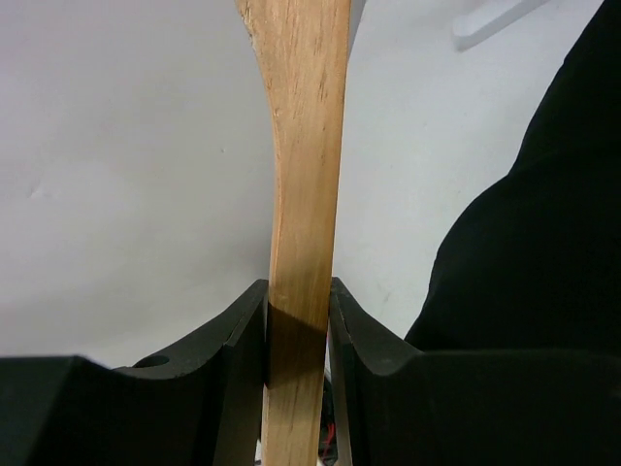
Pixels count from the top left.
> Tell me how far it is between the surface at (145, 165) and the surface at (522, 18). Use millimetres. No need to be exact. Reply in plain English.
Roughly 579 millimetres.
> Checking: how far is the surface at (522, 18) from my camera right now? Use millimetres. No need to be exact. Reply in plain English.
Estimated at 402 millimetres.
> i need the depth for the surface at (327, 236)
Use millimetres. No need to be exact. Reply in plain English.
It's 114 millimetres away.
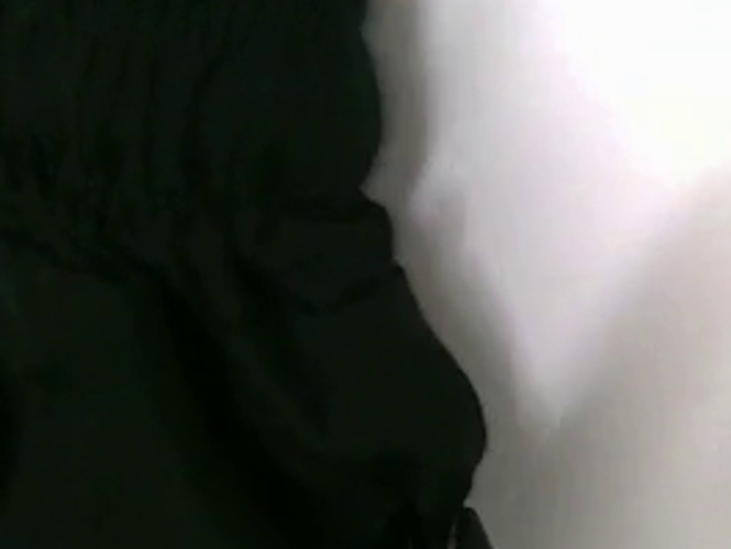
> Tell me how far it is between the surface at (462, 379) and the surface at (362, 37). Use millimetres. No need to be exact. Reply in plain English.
Roughly 46 millimetres.
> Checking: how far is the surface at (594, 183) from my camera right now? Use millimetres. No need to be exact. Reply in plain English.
Estimated at 135 millimetres.
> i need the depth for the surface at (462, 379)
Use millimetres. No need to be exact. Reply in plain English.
It's 144 millimetres away.
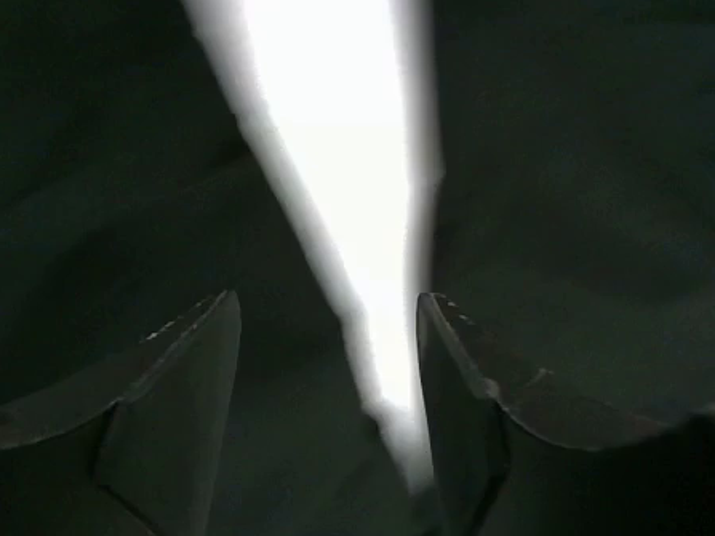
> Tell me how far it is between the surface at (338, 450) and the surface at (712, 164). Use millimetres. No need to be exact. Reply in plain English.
Roughly 245 millimetres.
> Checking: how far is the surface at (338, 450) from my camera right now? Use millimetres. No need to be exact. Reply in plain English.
Estimated at 317 millimetres.
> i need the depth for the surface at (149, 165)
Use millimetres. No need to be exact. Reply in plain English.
It's 223 millimetres away.
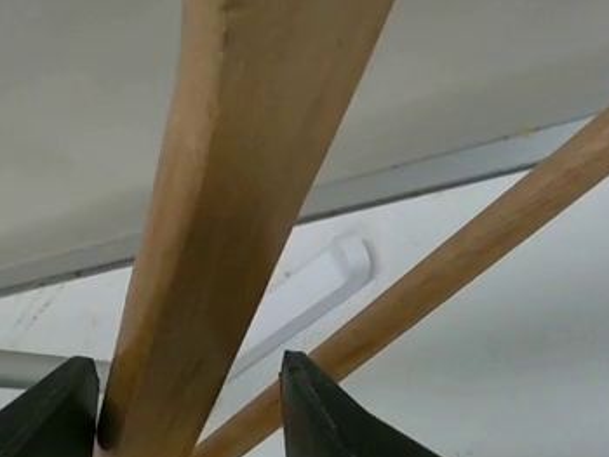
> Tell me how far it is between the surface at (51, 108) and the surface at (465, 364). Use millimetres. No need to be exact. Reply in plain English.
Roughly 287 millimetres.
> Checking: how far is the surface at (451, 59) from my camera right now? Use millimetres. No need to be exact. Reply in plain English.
Estimated at 349 millimetres.
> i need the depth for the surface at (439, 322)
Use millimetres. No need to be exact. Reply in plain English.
It's 431 millimetres away.
